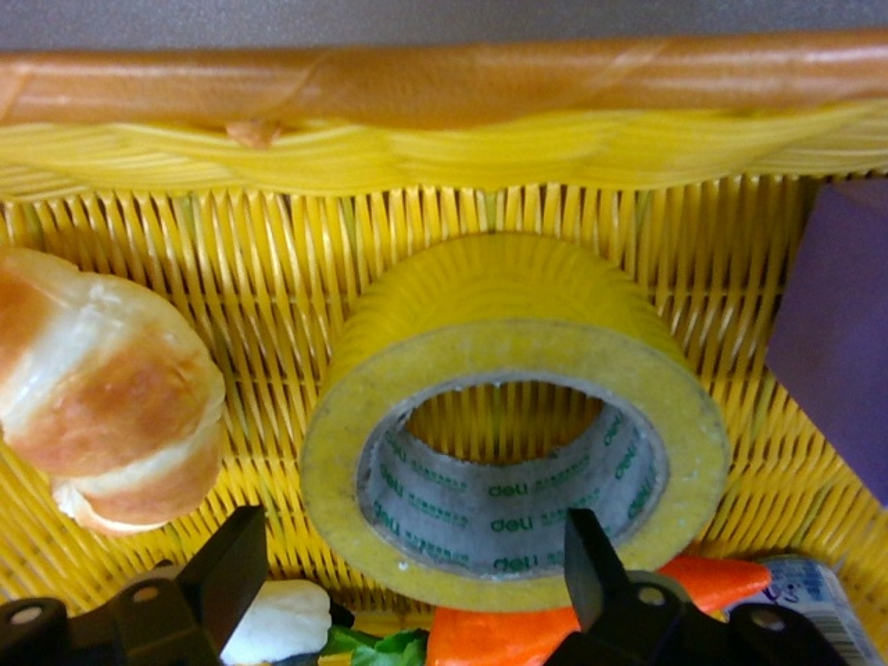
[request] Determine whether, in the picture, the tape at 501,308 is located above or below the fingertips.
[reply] Above.
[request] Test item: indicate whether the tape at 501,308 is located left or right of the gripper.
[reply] right
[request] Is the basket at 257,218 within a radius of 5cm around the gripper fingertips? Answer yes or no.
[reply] No.
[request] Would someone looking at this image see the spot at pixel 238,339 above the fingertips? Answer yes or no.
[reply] Yes.
